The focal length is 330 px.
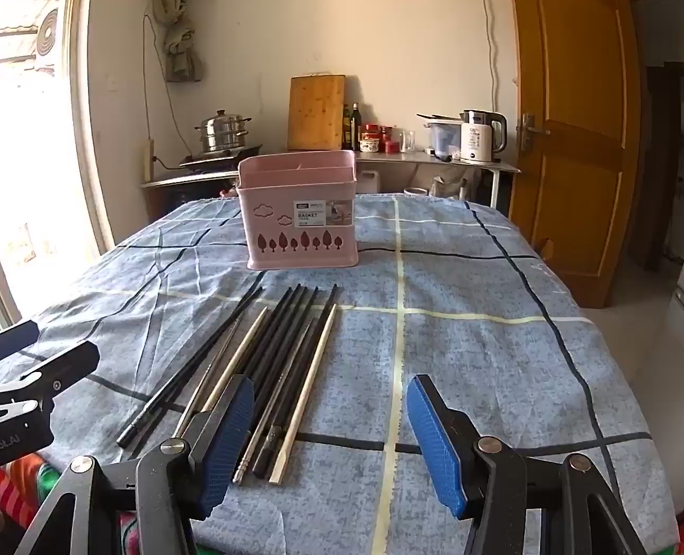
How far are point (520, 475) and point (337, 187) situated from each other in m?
0.356

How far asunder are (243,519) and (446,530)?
112 mm

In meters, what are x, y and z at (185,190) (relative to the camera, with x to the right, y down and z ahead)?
(-0.848, -0.491, 1.595)

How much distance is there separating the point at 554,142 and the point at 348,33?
1.194m

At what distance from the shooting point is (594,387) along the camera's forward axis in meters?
0.200

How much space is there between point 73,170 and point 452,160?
1766 millimetres

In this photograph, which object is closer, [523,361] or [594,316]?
[523,361]

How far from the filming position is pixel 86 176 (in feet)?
3.774

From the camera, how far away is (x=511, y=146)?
4.369 feet

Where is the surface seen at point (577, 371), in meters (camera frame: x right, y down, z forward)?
(0.207, 0.077, 0.221)

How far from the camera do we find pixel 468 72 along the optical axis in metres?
1.417

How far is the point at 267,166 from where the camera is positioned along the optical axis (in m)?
0.443

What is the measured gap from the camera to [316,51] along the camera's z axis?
4.914 feet

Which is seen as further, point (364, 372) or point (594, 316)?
point (594, 316)

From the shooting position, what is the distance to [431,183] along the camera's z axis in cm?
166.8

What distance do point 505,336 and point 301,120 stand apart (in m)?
1.686

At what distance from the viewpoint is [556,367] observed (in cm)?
23.2

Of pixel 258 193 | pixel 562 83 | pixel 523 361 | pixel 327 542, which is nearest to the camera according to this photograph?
pixel 327 542

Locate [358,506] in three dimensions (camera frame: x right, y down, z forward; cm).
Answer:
(1.1, 12.6, 14.8)

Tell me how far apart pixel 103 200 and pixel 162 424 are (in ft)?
5.007

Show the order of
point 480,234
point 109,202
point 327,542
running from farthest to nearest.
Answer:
point 109,202
point 480,234
point 327,542

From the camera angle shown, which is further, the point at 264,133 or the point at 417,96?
the point at 264,133

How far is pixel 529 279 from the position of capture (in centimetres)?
36.7
